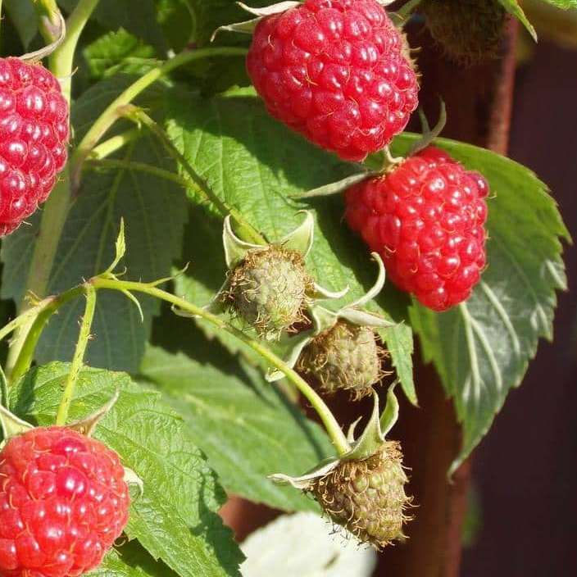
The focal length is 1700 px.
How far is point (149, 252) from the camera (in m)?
0.266
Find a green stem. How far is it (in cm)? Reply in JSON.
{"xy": [246, 340], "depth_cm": 22.7}
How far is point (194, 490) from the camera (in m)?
0.234
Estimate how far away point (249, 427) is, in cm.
30.6
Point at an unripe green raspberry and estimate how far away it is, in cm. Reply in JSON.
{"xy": [367, 495], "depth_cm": 22.2}
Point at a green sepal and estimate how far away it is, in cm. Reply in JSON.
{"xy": [376, 427], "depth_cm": 22.3}
